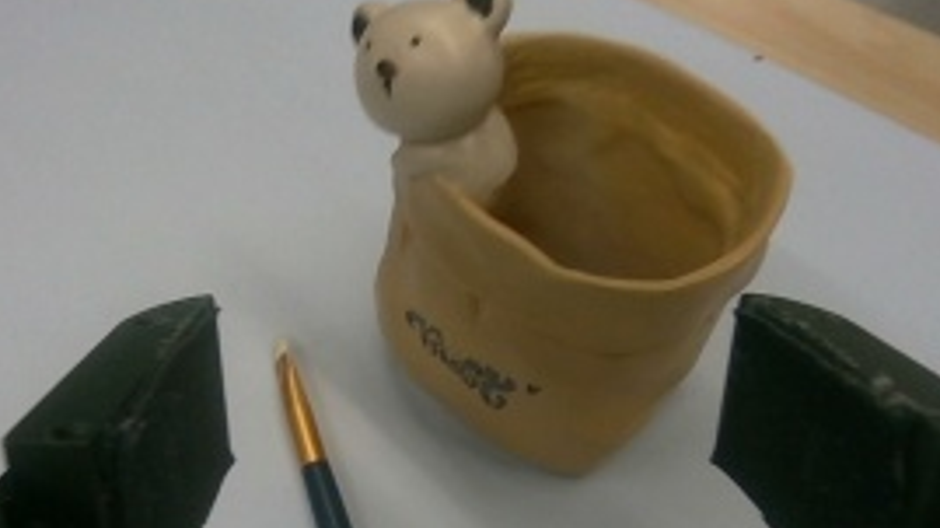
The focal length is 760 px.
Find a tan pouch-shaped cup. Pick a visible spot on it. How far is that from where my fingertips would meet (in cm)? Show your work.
Where the fingertips would meet: at (482, 411), depth: about 11.2 cm
Tan pouch-shaped cup: at (553, 295), depth: about 13.8 cm
Ahead = object depth - fingertip depth = 13.8 - 11.2 = 2.6 cm
Right of the fingertips: about 1.5 cm
Down from the fingertips: about -1.9 cm
Distance = sqrt(ahead^2 + right^2 + down^2) = sqrt(2.6^2 + 1.5^2 + (-1.9)^2) = 3.6 cm
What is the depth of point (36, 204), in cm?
25.1
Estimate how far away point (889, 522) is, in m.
0.08
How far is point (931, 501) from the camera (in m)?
0.07
